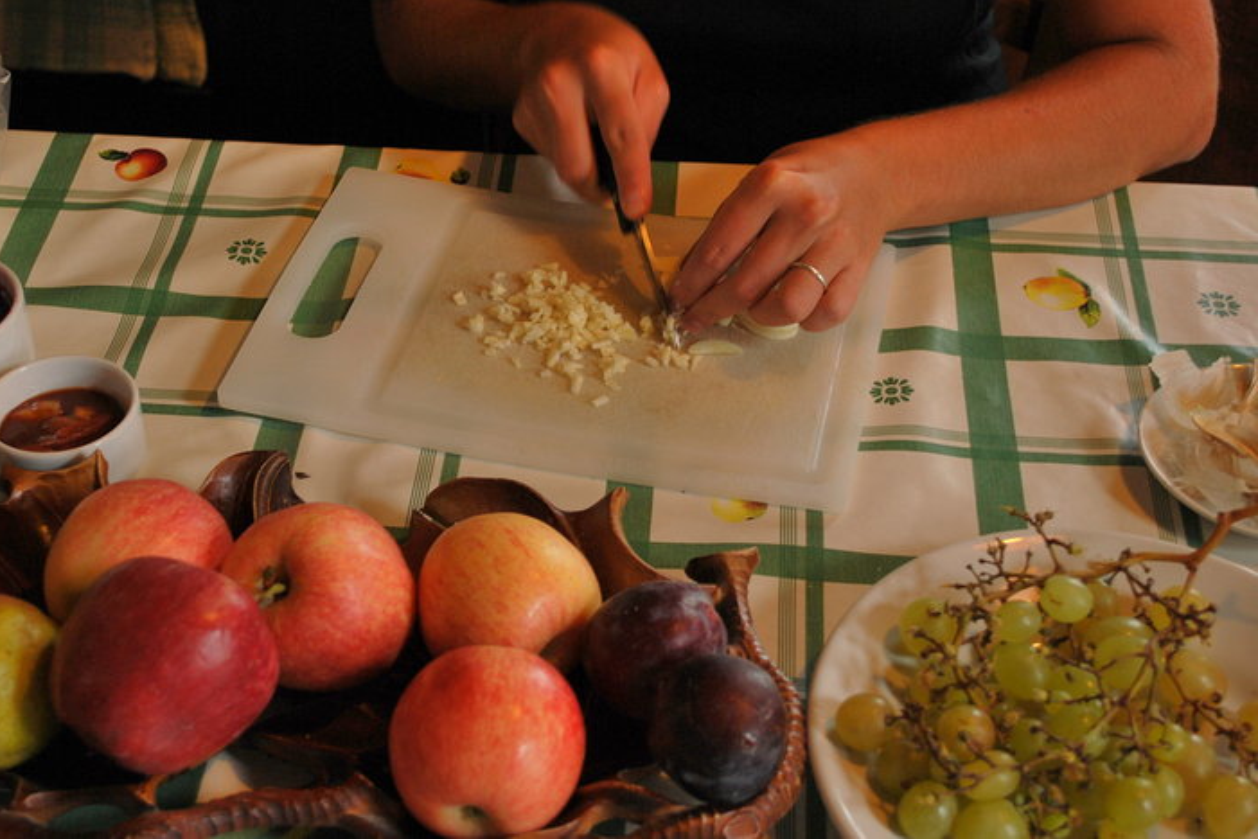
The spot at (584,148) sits 105.0 centimeters from the camera.
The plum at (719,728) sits 70.4 centimeters from the camera.
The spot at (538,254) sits 107.2 centimeters from the camera.
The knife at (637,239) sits 103.8 centimeters from the camera.
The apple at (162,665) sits 71.1 centimeters from the camera.
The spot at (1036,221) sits 108.8 centimeters from the camera.
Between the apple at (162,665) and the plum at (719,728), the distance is 19.3 centimeters.
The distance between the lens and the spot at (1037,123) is 106.7 centimeters.
